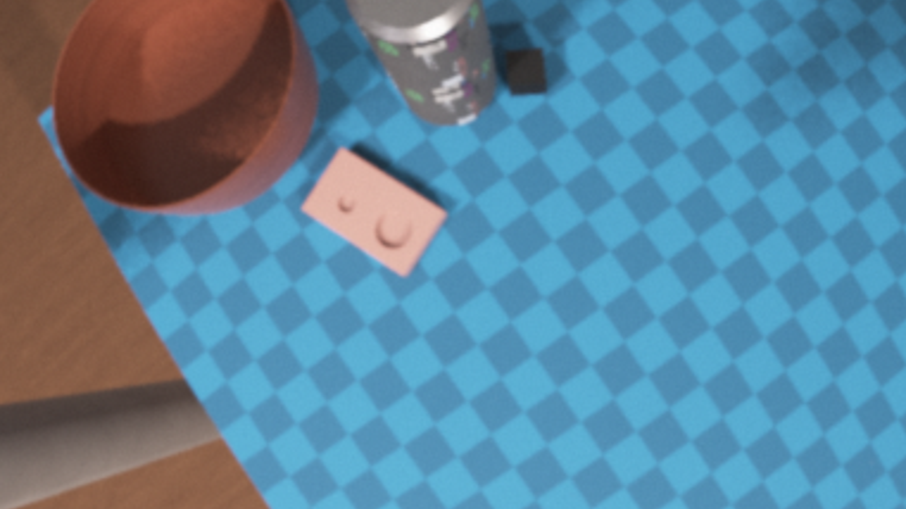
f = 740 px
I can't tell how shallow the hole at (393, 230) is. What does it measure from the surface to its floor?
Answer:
0.4 centimeters.
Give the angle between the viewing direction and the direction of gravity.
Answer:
9°.
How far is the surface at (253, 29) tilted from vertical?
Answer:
90°.
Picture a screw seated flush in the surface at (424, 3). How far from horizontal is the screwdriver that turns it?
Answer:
90°.
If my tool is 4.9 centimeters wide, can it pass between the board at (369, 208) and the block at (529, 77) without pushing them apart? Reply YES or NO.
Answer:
YES.
